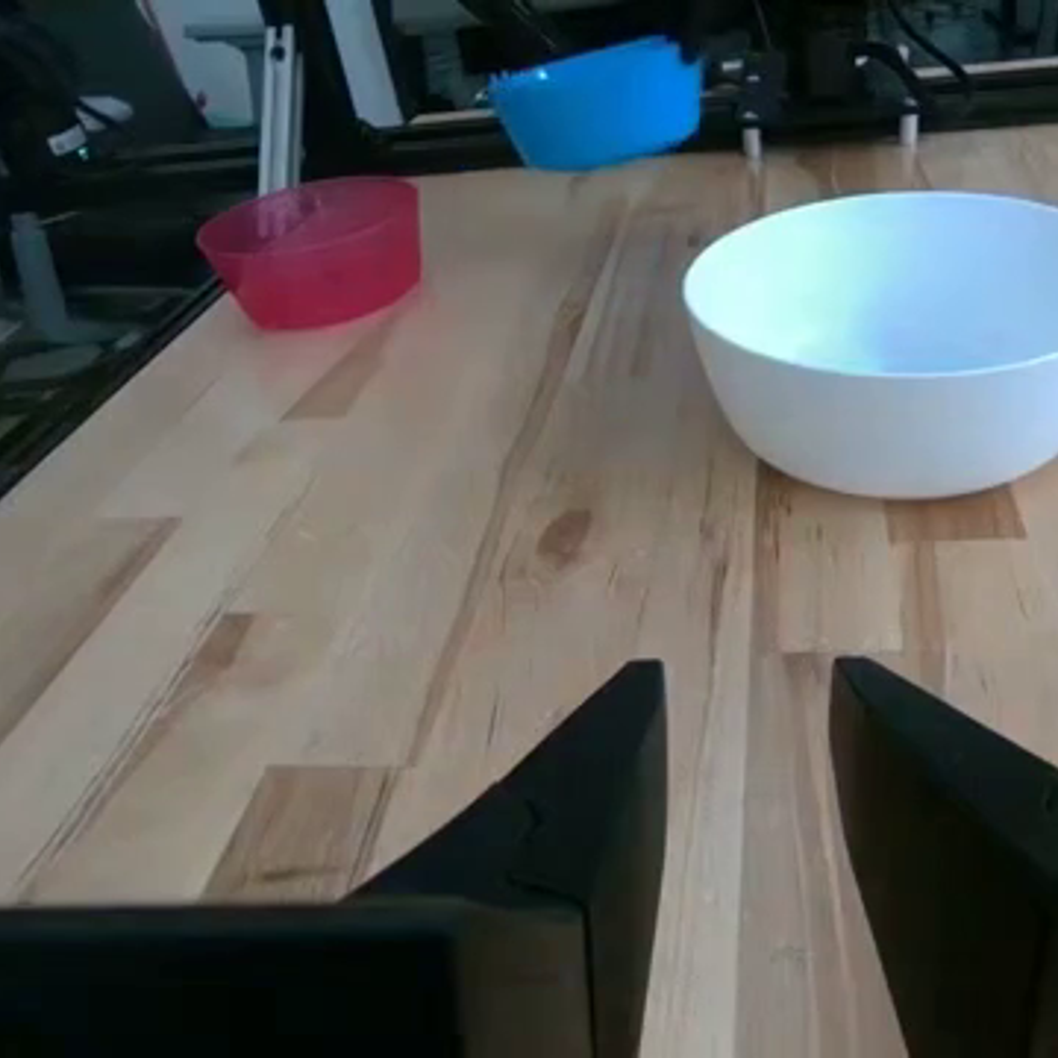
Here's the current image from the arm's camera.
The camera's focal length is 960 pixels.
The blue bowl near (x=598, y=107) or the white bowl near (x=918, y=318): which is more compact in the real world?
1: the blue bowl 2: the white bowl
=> 1
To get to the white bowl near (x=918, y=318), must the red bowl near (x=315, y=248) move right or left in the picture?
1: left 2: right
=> 2
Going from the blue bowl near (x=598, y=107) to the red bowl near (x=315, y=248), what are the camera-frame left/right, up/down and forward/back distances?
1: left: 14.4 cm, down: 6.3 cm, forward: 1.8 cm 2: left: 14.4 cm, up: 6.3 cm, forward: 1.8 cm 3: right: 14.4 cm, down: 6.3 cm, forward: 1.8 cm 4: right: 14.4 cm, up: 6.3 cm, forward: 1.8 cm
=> 1
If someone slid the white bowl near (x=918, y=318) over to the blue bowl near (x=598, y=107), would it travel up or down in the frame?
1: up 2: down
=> 1
